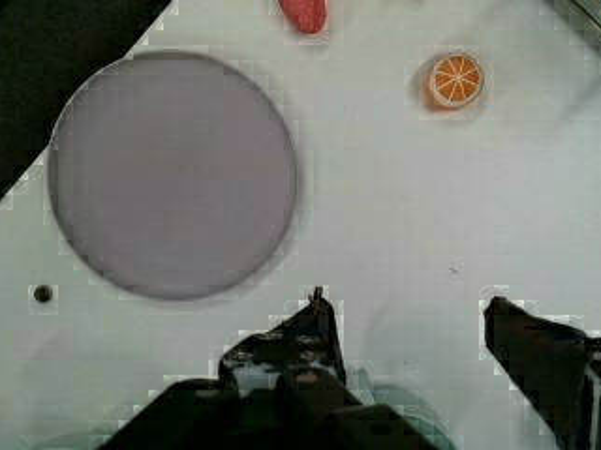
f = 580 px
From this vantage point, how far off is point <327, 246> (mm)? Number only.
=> 514
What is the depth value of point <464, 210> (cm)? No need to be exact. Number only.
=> 52
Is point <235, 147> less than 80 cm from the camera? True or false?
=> true
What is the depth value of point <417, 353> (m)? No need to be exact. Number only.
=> 0.52
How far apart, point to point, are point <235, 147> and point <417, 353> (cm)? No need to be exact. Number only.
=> 24
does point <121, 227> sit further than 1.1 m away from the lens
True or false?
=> false
